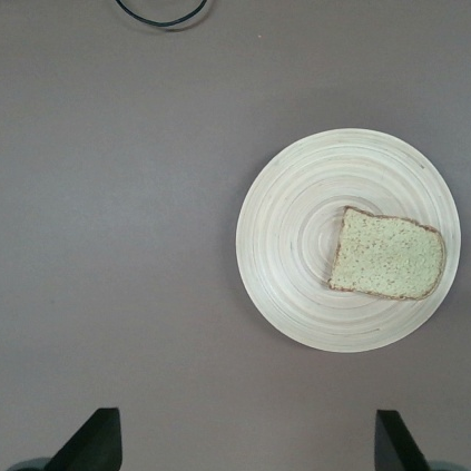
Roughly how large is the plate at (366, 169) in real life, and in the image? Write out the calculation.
Actual span ≈ 30.3 cm
Opposite edges: (236, 241), (460, 241)
Apparent span = 460 - 236 = 224 px
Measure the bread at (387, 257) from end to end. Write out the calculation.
Actual span ≈ 14.1 cm
Opposite edges: (337, 247), (442, 269)
Apparent span = sqrt((442 - 337)^2 + (269 - 247)^2) = 107 px
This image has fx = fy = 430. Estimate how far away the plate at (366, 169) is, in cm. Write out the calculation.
Depth = focal length * actual span / apparent span = 430 * 30.3 / 224 = 58.2 cm
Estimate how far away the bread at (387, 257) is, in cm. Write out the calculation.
Depth = focal length * actual span / apparent span = 430 * 14.1 / 107 = 56.7 cm
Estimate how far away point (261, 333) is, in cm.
64.5
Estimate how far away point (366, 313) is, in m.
0.610
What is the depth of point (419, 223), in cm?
58.7
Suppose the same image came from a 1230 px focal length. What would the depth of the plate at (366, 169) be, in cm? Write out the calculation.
Depth = focal length * actual span / apparent span = 1230 * 30.3 / 224 = 166.4 cm
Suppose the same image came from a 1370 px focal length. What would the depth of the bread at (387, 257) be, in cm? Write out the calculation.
Depth = focal length * actual span / apparent span = 1370 * 14.1 / 107 = 180.5 cm
